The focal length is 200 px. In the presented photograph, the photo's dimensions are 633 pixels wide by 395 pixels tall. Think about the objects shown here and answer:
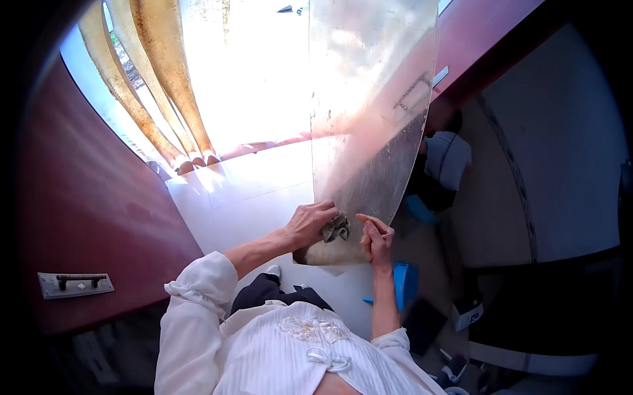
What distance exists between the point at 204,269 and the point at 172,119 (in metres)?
1.049

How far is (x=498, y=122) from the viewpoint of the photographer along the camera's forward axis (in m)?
0.976

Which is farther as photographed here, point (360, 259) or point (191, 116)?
point (191, 116)

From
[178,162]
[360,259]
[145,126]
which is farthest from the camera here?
[178,162]

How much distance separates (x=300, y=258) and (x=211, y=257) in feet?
1.017

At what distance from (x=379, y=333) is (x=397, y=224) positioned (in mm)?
1313

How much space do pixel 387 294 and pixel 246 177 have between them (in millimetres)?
1359

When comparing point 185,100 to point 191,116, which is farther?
point 191,116

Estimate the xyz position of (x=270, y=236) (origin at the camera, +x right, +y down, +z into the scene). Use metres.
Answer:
(-0.107, 0.053, 0.390)

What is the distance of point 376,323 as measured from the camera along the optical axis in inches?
15.61

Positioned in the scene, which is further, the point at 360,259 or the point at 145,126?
the point at 145,126

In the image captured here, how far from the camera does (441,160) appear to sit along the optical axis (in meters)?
1.235

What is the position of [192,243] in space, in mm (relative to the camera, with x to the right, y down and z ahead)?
(-807, 207, 1041)

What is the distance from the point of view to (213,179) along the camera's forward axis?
1446 mm

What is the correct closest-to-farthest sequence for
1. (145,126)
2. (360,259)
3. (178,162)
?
(360,259), (145,126), (178,162)

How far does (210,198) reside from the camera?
136.2 cm

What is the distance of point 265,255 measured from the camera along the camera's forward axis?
361mm

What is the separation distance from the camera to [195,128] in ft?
3.354

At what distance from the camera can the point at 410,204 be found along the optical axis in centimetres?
137.3

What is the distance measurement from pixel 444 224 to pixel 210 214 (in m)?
1.860

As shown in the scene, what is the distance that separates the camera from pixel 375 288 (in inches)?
16.91

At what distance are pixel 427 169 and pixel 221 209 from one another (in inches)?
59.81

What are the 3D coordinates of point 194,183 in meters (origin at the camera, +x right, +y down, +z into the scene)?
(-1.089, -0.221, 1.431)
